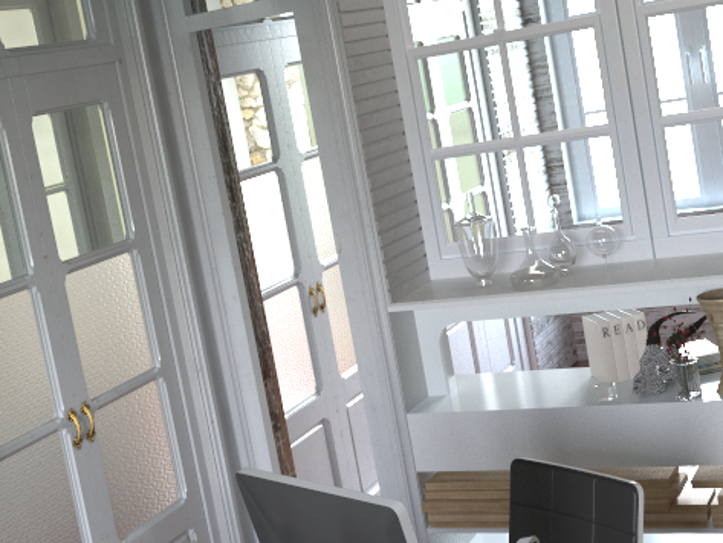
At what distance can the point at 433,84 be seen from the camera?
4324 mm

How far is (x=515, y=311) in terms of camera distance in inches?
165

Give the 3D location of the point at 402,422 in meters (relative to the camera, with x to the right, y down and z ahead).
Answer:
(0.13, 0.47, 4.22)

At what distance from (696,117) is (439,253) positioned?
3.03 feet

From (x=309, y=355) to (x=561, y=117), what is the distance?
149 centimetres

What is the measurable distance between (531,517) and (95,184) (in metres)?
1.63

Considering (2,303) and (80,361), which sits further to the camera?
(80,361)

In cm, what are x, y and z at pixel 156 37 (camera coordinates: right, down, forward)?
(-65, -75, 428)

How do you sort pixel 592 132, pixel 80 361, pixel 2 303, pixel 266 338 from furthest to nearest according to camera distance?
pixel 266 338 → pixel 592 132 → pixel 80 361 → pixel 2 303

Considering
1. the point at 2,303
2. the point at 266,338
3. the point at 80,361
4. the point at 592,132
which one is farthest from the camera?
the point at 266,338

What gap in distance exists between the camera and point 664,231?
13.4 feet

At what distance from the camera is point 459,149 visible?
4.31 m

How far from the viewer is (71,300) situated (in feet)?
12.7

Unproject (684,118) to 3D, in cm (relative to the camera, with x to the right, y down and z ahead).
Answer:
(94, -45, 400)

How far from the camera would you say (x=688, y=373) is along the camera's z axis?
12.6 feet

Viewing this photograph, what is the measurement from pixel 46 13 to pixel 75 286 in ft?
2.63

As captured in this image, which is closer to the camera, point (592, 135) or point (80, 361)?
point (80, 361)

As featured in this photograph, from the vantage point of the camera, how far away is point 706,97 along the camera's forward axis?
399cm

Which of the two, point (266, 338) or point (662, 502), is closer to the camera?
point (662, 502)

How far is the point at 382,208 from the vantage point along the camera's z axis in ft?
13.6

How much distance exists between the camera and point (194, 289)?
4.32 meters

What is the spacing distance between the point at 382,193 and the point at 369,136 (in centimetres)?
18

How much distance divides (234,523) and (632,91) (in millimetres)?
1858
